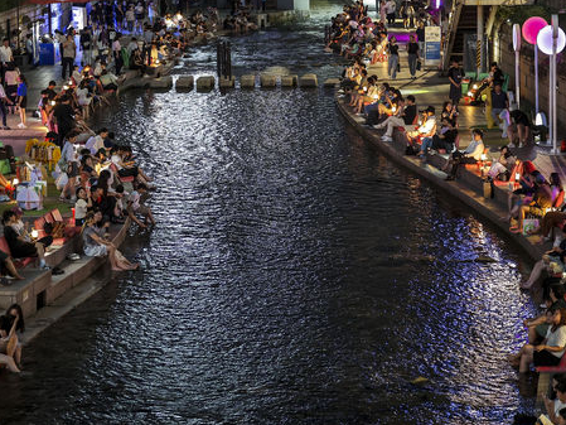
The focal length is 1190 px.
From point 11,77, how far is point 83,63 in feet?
46.9

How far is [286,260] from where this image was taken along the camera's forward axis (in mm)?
23095

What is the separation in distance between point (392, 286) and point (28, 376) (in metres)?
7.19

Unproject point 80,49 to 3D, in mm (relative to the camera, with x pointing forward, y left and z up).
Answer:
(54522, 9313, 7466)

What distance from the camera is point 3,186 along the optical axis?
82.5 ft

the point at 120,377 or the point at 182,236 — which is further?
the point at 182,236

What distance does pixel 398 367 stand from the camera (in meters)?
17.7

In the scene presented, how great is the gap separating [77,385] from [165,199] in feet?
35.8

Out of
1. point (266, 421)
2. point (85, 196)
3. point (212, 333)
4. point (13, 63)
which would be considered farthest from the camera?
point (13, 63)

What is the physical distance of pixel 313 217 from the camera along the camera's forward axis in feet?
86.1

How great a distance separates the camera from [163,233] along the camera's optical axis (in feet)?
81.4

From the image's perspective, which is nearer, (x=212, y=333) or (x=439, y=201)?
(x=212, y=333)

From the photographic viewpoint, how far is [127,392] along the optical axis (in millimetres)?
16794

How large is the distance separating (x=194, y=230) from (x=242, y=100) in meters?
18.1

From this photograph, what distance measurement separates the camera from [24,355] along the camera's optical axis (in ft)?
59.6

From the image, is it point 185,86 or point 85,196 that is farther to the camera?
point 185,86

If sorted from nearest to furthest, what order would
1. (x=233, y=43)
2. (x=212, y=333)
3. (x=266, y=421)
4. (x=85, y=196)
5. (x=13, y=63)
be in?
(x=266, y=421), (x=212, y=333), (x=85, y=196), (x=13, y=63), (x=233, y=43)

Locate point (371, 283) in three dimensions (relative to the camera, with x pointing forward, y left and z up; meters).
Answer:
(21.75, -1.60, -1.28)

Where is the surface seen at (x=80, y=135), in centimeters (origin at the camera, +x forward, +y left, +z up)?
(3122, 533, 202)

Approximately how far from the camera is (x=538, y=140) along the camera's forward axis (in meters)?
31.8

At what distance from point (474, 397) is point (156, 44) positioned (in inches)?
1459

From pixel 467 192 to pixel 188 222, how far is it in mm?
6496

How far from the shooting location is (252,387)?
16971 mm
